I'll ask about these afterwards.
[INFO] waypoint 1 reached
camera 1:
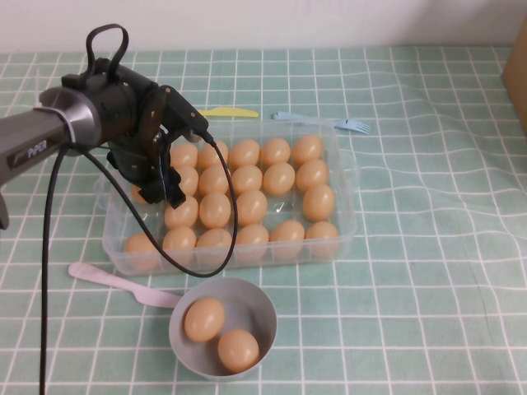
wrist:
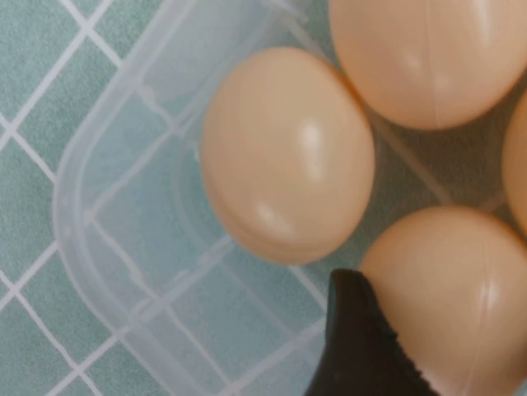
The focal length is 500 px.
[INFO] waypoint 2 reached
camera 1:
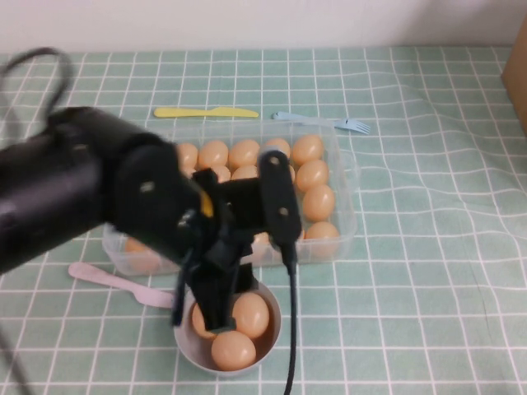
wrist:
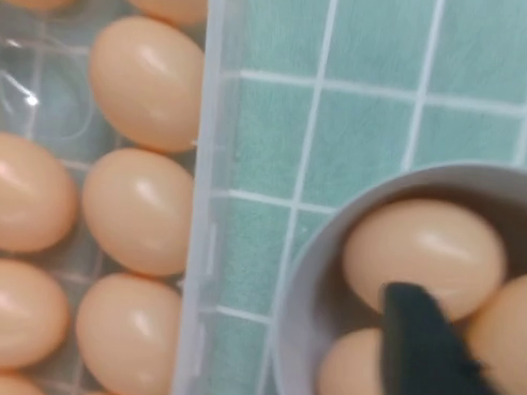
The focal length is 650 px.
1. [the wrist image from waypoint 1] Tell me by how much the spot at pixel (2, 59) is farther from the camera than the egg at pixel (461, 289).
7.5 centimeters
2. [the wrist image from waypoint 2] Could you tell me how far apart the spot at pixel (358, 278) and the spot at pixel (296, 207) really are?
5.3 centimeters
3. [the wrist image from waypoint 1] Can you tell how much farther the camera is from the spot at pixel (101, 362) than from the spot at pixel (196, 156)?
3.1 centimeters
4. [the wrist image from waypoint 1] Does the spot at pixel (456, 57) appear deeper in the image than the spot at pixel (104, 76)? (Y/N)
N
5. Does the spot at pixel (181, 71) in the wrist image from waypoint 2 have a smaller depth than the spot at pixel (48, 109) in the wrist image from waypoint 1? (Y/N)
N
